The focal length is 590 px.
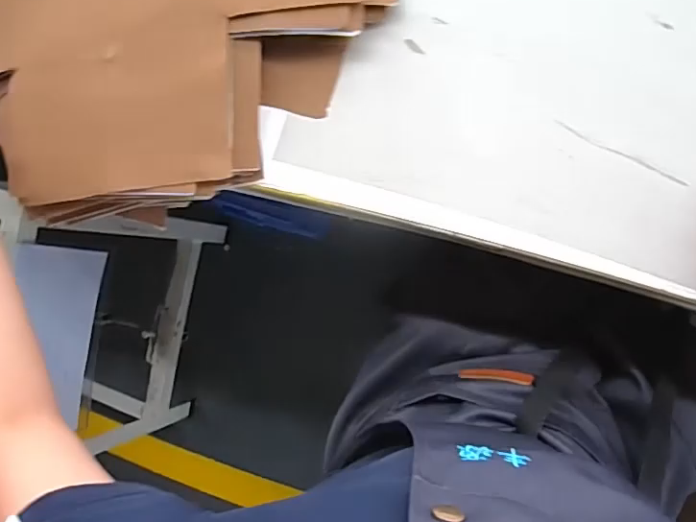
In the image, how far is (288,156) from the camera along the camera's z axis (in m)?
0.463

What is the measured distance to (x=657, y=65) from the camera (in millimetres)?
397

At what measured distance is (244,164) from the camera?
1.469ft

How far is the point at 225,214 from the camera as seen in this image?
1180 millimetres

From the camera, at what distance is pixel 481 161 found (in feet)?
1.402

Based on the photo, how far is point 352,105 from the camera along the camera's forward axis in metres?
0.451

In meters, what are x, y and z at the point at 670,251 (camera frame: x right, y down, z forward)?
(0.239, -0.009, 0.394)

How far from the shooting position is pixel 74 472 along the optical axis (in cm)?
30.6

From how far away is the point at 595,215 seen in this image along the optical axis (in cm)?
40.9

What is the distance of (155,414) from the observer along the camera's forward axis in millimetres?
1111

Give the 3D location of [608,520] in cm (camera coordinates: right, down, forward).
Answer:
(13.5, 13.4, 26.5)
